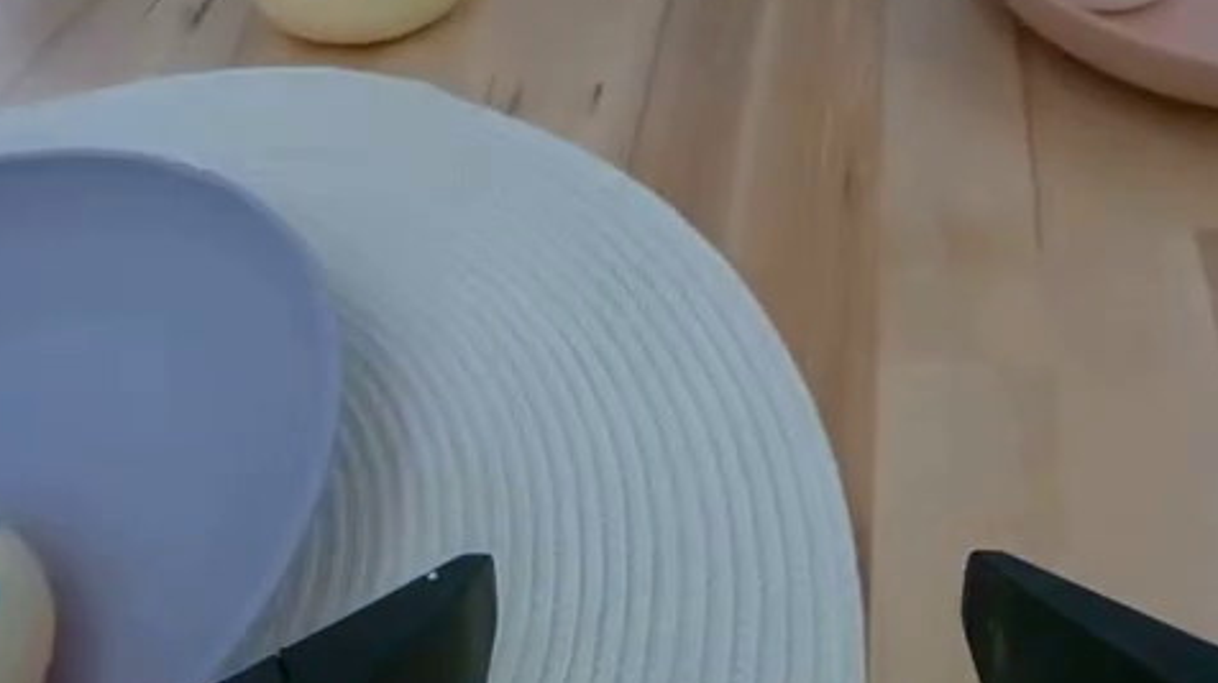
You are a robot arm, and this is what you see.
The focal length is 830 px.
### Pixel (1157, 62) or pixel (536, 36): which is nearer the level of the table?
It's pixel (536, 36).

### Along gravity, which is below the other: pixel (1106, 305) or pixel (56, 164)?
Pixel (1106, 305) is lower.

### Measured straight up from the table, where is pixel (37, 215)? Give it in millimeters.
Its height is 15 millimeters.

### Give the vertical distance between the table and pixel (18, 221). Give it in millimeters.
Its height is 15 millimeters.

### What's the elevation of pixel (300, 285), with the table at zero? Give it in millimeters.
It's 22 millimeters up.

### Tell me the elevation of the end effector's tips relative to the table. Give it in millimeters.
I'd estimate 65 millimeters.

